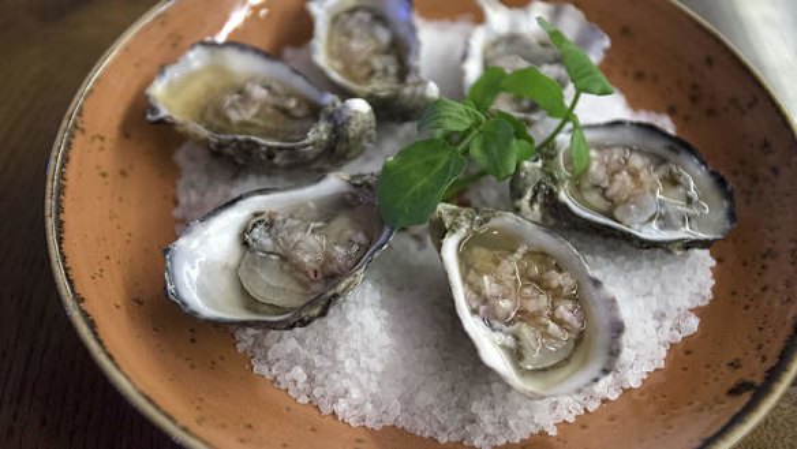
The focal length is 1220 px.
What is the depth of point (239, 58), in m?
0.423
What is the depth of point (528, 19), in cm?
44.6
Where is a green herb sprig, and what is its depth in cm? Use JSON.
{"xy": [483, 135], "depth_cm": 36.5}
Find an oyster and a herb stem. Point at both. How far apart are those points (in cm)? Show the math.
Oyster: at (258, 108), depth ≈ 41.4 cm
Herb stem: at (561, 124), depth ≈ 38.7 cm
Difference across the image ≈ 9.9 cm
Depth difference = 41.4 - 38.7 = 2.7 cm
Distance = √(difference across the image² + depth difference²) = √(9.9² + 2.7²) = 10.3 cm
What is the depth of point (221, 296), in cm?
36.6
